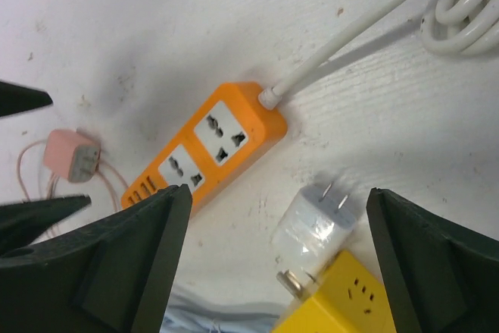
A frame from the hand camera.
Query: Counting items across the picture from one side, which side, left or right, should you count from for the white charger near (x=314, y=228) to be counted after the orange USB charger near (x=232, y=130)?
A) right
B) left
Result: B)
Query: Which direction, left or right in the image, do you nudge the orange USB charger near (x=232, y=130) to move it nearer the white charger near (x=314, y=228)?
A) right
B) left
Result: A)
